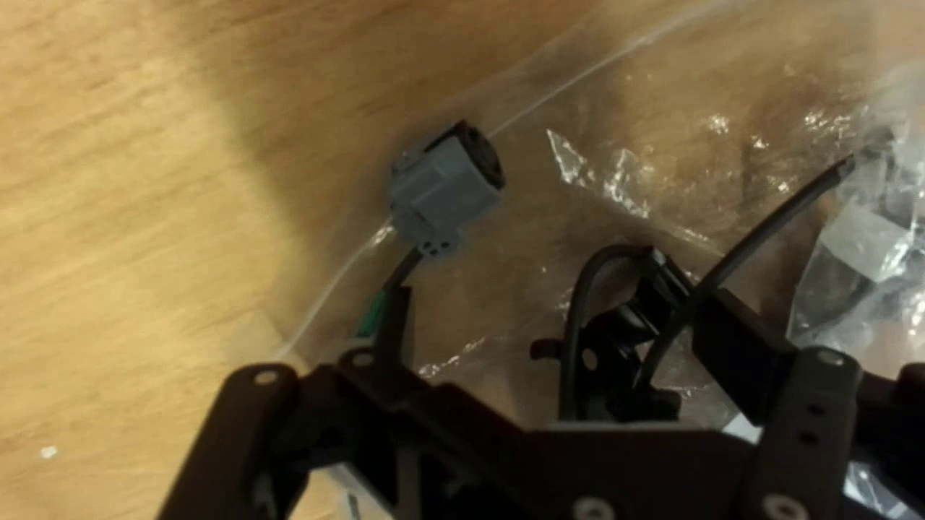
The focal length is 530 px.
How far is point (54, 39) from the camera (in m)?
0.124
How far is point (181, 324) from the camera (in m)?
0.156
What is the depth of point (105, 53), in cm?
12.6
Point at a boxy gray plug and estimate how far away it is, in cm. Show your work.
Pixel: (448, 175)
Edge pixels: (400, 233), (487, 140)
Size in the image = √((487 - 400)² + (233 - 140)²) = 127 px
Actual size ≈ 3.4 cm
Distance from the camera = focal length · actual size / size in the image = 530 · 3.4 / 127 = 14.2 cm
